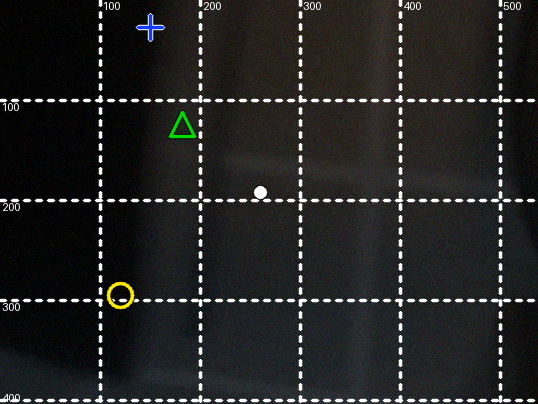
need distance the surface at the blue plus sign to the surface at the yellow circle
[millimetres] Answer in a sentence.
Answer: The straight-line distance between the surface at the blue plus sign and the surface at the yellow circle is 38 mm.
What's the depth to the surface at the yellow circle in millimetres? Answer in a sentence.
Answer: The estimated depth of the surface at the yellow circle from the camera is 152 mm.
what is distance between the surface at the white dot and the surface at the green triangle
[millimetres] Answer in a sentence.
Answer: A straight line from the surface at the white dot to the surface at the green triangle would be 23 mm long.
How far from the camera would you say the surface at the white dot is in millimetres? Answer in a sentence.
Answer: The image puts the surface at the white dot at a depth of 183 mm.
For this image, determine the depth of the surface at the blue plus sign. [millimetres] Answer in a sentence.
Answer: From the viewpoint of this photo, the surface at the blue plus sign is 144 mm away.
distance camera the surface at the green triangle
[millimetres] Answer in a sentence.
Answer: Seen from the camera, the surface at the green triangle lies at a depth of 166 mm.
